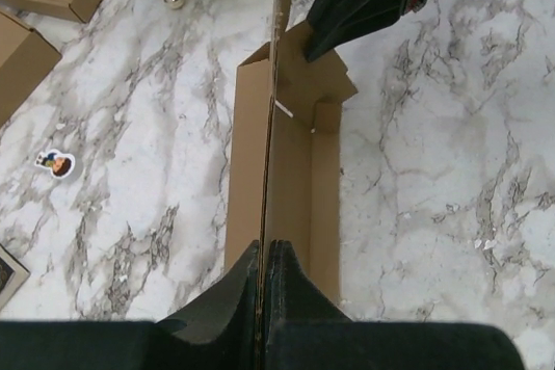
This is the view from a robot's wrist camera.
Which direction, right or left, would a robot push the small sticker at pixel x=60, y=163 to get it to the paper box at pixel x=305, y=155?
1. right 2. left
1. right
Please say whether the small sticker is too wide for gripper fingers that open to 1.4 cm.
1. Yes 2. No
1. Yes
